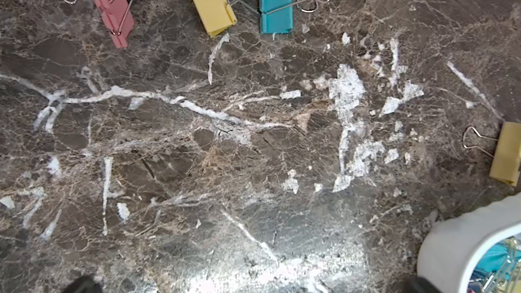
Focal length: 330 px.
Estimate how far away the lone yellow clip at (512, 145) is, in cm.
27.7
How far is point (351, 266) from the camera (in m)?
0.281
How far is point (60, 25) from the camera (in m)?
0.252
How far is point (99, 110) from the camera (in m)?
0.254
